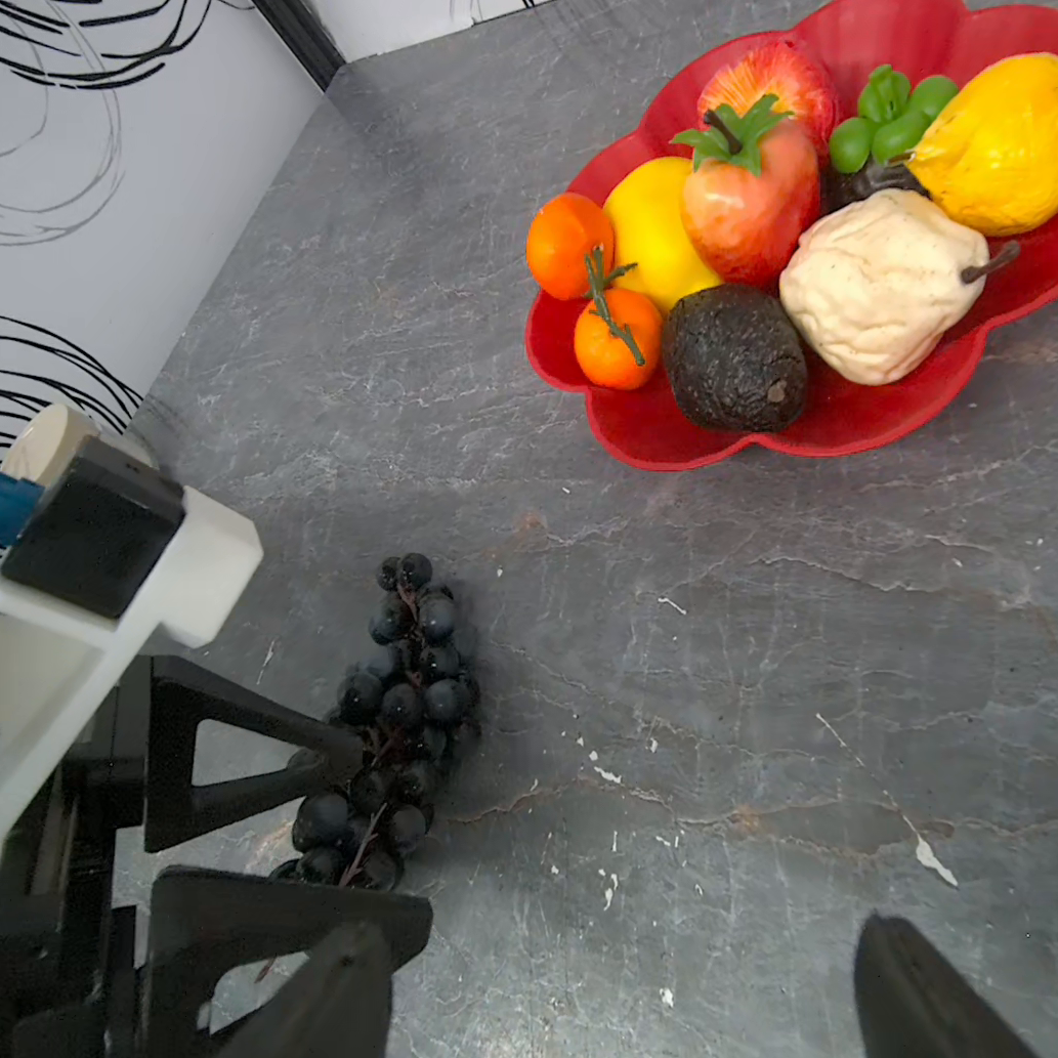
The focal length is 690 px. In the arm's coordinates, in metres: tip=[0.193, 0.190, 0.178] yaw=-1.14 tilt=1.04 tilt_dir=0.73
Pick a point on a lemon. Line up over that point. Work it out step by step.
Lemon: pixel (1000, 162)
Spot straight below the gripper: (841, 955)
Offset right in the picture ≈ 0.104 m
Offset up in the picture ≈ 0.224 m
Picture right, in the arm's axes = (cos(yaw), sin(yaw)) = (cos(-1.14), sin(-1.14)) = (0.418, -0.909)
Picture up, in the arm's axes = (-sin(yaw), cos(yaw)) = (0.909, 0.418)
Move = offset right × picture right + offset up × picture up = 0.104 × (0.418, -0.909) + 0.224 × (0.909, 0.418) = (0.247, -0.001) m
Target = tip + move = (0.193, 0.190) + (0.247, -0.001) = (0.440, 0.189) m
Distance to move = √(0.247² + (-0.001)²) = 0.247 m
Lined up before moving (within 0.02 m)? 0.247 ≥ 0.02, so no
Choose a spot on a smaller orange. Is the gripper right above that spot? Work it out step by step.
Smaller orange: pixel (569, 225)
Spot straight below the gripper: (841, 955)
Offset right in the picture ≈ -0.062 m
Offset up in the picture ≈ 0.279 m
Picture right, in the arm's axes = (cos(yaw), sin(yaw)) = (cos(-1.14), sin(-1.14)) = (0.418, -0.909)
Picture up, in the arm's axes = (-sin(yaw), cos(yaw)) = (0.909, 0.418)
Move = offset right × picture right + offset up × picture up = -0.062 × (0.418, -0.909) + 0.279 × (0.909, 0.418) = (0.228, 0.173) m
Target = tip + move = (0.193, 0.190) + (0.228, 0.173) = (0.421, 0.363) m
Distance to move = √(0.228² + 0.173²) = 0.286 m
Lined up (within 0.02 m)? 0.286 ≥ 0.02, so no
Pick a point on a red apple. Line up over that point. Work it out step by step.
Red apple: pixel (780, 72)
Spot straight below the gripper: (841, 955)
Offset right in the picture ≈ 0.041 m, after correcting for the viewing angle (in raw pixels, the point is left of the landing spot)
Offset up in the picture ≈ 0.319 m
Picture right, in the arm's axes = (cos(yaw), sin(yaw)) = (cos(-1.14), sin(-1.14)) = (0.418, -0.909)
Picture up, in the arm's axes = (-sin(yaw), cos(yaw)) = (0.909, 0.418)
Move = offset right × picture right + offset up × picture up = 0.041 × (0.418, -0.909) + 0.319 × (0.909, 0.418) = (0.307, 0.096) m
Target = tip + move = (0.193, 0.190) + (0.307, 0.096) = (0.500, 0.286) m
Distance to move = √(0.307² + 0.096²) = 0.322 m
Lined up before moving (within 0.02 m)? 0.322 ≥ 0.02, so no
